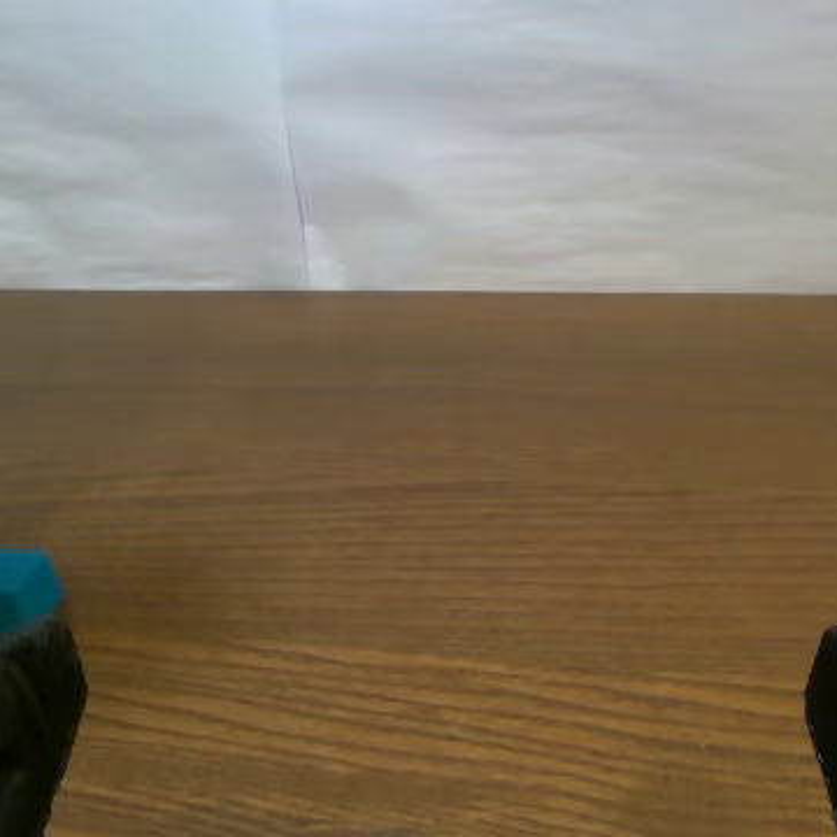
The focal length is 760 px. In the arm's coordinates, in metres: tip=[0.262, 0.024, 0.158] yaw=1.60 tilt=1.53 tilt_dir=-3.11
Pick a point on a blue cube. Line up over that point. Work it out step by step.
Blue cube: pixel (12, 589)
Spot straight below the gripper: below the image
Error right in the image ≈ -0.198 m
Error up in the image ≈ 0.174 m
Image right, in the arm's axes = (cos(yaw), sin(yaw)) = (cos(1.60), sin(1.60)) = (-0.029, 1.000)
Image up, in the arm's axes = (-sin(yaw), cos(yaw)) = (-1.000, -0.029)
Move = error right × image right + error up × image up = -0.198 × (-0.029, 1.000) + 0.174 × (-1.000, -0.029) = (-0.168, -0.203) m
Target = tip + move = (0.262, 0.024) + (-0.168, -0.203) = (0.094, -0.179) m
Distance to move = √((-0.168)² + (-0.203)²) = 0.264 m
Lined up to begin with (within 0.02 m)? 0.264 ≥ 0.02, so no
